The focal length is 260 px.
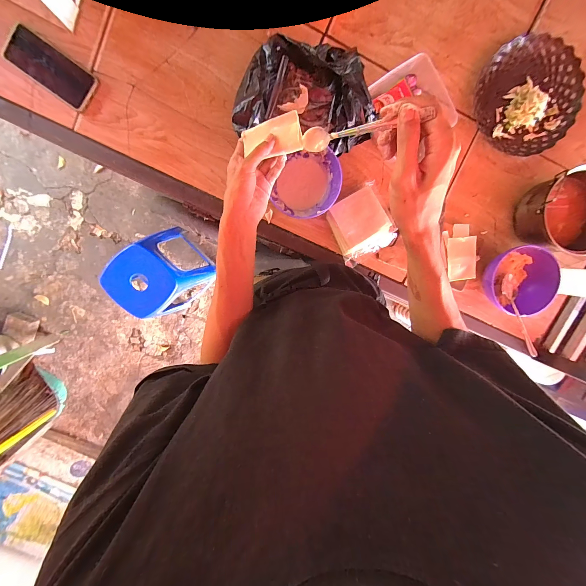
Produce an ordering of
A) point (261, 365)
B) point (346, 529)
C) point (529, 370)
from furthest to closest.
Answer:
point (529, 370), point (261, 365), point (346, 529)

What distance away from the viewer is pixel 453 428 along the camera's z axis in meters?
0.207

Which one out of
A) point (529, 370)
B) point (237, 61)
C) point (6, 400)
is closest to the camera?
point (237, 61)

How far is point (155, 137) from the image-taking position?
56.4 cm

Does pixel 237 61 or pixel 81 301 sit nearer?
pixel 237 61

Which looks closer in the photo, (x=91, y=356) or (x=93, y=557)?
(x=93, y=557)

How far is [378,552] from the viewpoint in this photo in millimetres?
140

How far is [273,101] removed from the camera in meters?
0.508

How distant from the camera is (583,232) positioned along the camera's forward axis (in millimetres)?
586

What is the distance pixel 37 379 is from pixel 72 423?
342 millimetres

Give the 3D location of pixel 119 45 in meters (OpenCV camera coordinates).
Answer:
(-0.358, -0.512, 0.539)

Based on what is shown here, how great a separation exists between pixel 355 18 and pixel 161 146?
1.628ft

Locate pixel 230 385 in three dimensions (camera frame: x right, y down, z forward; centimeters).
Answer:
(-6.6, 9.8, 27.7)

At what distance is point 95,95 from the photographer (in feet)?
1.778

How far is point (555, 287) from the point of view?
0.561 metres

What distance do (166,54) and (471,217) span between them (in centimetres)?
75.9

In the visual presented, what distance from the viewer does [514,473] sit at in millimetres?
177

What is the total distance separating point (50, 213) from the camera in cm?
136.9

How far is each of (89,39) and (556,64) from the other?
981 millimetres

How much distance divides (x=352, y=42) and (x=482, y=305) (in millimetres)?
664

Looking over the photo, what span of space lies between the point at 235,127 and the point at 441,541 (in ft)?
2.040

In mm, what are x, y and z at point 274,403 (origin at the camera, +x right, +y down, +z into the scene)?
(-18, 104, 244)

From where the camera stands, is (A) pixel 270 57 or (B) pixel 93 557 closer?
(B) pixel 93 557
